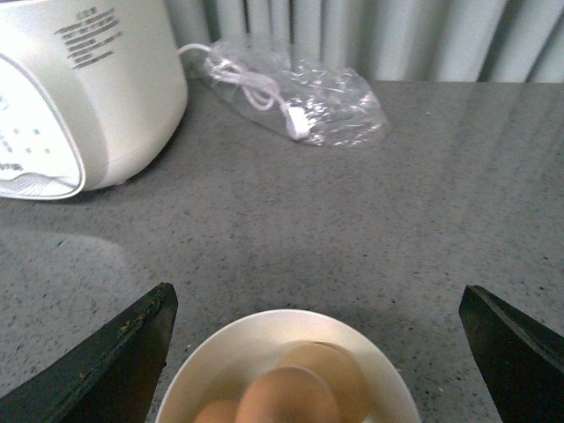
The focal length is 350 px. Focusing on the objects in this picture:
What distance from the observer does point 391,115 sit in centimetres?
43.7

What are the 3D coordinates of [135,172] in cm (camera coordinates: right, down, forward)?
(-14.1, -4.2, 33.4)

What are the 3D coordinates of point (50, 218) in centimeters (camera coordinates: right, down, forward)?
(-21.5, 0.3, 32.1)

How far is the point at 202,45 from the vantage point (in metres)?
0.464

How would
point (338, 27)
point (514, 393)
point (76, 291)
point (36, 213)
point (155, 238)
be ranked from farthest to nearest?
point (338, 27), point (36, 213), point (155, 238), point (76, 291), point (514, 393)

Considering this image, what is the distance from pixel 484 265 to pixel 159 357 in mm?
258

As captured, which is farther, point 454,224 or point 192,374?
point 454,224

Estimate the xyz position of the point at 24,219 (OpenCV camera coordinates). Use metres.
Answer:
(-0.240, 0.004, 0.322)

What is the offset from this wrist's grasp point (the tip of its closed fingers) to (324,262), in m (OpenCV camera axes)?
(0.025, 0.014, 0.175)

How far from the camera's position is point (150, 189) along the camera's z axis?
347 millimetres

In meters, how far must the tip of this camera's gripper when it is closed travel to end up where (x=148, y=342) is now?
0.044

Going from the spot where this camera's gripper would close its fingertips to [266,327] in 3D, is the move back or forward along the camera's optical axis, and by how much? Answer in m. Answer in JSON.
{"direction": "forward", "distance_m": 0.090}

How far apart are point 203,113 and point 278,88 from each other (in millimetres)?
109

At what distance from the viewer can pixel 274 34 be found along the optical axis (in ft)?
1.493

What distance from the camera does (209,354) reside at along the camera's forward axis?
7.07 inches

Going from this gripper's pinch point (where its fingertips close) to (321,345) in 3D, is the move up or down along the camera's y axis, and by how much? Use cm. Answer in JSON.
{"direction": "down", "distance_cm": 4.5}

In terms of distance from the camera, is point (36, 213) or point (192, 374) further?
point (36, 213)

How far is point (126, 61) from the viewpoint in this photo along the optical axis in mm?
275

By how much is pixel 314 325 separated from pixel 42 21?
250 millimetres

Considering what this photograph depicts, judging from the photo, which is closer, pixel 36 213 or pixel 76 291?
pixel 76 291

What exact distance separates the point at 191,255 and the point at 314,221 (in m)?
0.107

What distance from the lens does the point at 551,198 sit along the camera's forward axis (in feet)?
1.049

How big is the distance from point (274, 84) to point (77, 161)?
0.236 meters

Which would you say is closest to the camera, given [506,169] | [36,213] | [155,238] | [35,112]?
[35,112]

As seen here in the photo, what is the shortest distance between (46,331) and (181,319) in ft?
0.309

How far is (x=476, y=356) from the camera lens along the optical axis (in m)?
0.093

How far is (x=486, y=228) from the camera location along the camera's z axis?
0.971ft
